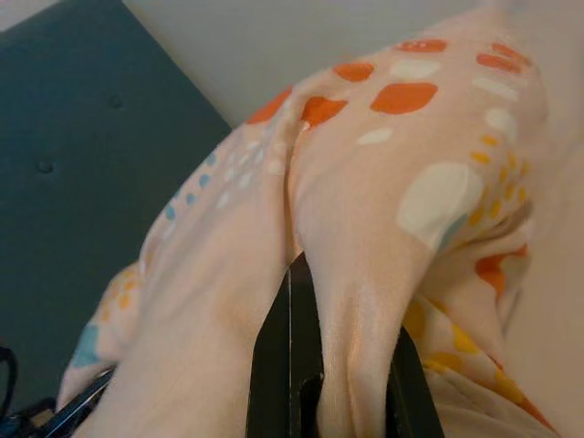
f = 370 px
From the lens, the point at (430,198) is about 0.084m away.
From the viewpoint of this photo, the point at (198,396) is 0.086m away.
The estimated depth of the point at (576,345) from the camera is 0.245m.
Seen from the camera, of the point at (460,65) and the point at (342,274) the further one is the point at (460,65).
The photo places the point at (236,419) at a depth of 0.078m.
The camera depth at the point at (224,387) is 0.084m.
